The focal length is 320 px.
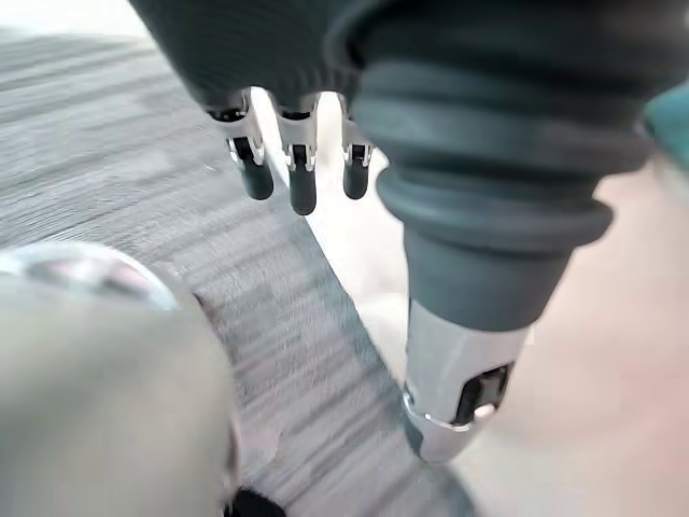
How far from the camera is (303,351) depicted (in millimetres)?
569

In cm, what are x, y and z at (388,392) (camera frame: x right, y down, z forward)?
(6.5, 23.3, 60.5)

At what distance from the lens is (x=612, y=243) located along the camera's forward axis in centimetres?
26.0

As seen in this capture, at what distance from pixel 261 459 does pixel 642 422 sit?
48.5 centimetres

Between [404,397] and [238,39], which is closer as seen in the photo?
[238,39]

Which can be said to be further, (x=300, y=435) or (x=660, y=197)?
(x=300, y=435)

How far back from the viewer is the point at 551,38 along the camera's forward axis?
0.039 metres

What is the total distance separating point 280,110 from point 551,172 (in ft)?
0.356

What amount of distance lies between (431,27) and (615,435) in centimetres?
34.8

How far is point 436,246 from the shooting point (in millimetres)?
60

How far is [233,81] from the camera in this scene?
76 millimetres

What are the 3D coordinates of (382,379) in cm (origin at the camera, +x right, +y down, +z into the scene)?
(5.6, 20.9, 60.7)

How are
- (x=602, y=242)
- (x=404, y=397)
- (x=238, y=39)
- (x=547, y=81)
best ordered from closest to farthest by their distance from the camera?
(x=547, y=81) < (x=238, y=39) < (x=404, y=397) < (x=602, y=242)

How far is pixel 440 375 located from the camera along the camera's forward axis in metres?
0.076

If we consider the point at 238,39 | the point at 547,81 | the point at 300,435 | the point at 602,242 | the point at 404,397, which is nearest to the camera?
the point at 547,81

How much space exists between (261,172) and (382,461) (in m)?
0.579

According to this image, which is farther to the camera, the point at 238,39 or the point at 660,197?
the point at 660,197

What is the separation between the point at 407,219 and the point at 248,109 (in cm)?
9.9

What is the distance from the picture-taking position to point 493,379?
0.074 metres

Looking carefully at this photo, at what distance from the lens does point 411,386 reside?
8.6 cm

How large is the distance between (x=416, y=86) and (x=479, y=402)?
7.1 cm

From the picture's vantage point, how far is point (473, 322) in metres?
0.064

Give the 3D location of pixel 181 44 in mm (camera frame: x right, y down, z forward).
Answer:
(-36, -46, 68)
